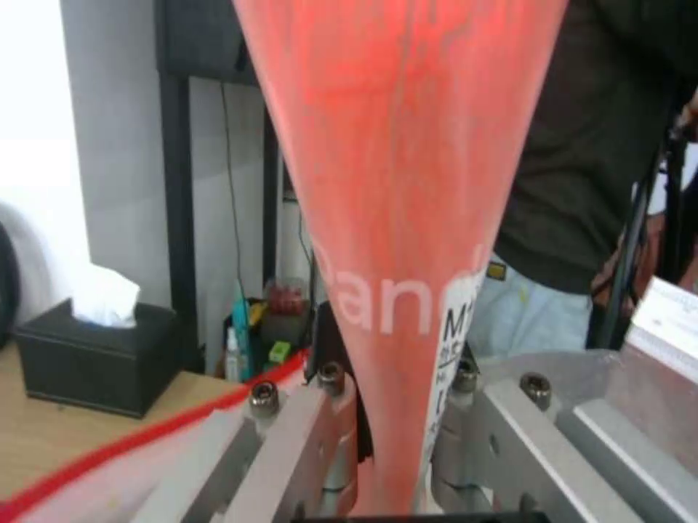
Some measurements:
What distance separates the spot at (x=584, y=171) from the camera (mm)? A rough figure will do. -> 753mm
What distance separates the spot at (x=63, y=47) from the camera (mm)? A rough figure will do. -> 538mm
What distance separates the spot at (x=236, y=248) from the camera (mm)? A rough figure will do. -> 1053mm
